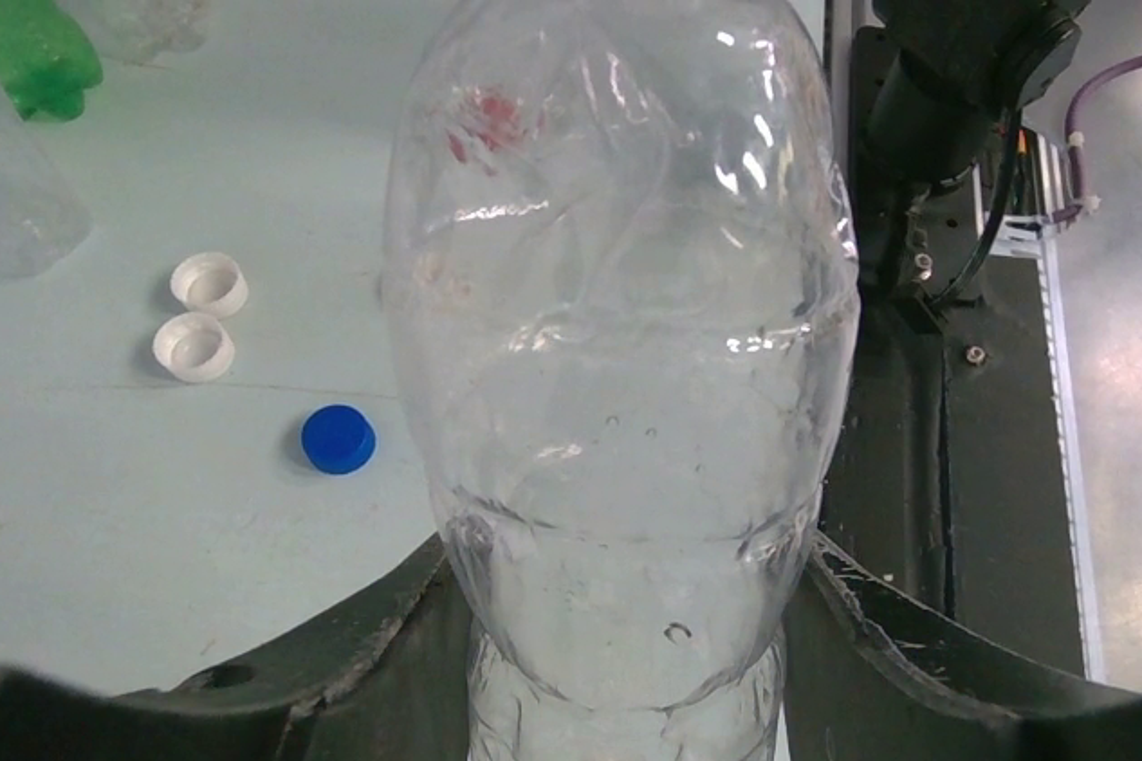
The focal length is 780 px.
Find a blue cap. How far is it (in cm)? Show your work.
Location: (338, 440)
Edge pixels: (302, 439), (374, 439)
Span in pixels = 374 − 302 = 72 px
Real span ≈ 3.1 cm
Distance = focal length × real span ÷ span in pixels = 780 × 3.1 ÷ 72 = 33.6 cm
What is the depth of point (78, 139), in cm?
41.0
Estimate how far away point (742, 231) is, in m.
0.081
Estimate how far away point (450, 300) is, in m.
0.084
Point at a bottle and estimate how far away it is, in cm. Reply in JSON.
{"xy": [619, 251], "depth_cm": 7.9}
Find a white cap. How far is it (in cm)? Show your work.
Location: (195, 347)
Edge pixels: (166, 367), (223, 329)
Span in pixels = √((223 − 166)² + (367 − 329)²) = 69 px
Real span ≈ 3.0 cm
Distance = focal length × real span ÷ span in pixels = 780 × 3.0 ÷ 69 = 33.9 cm
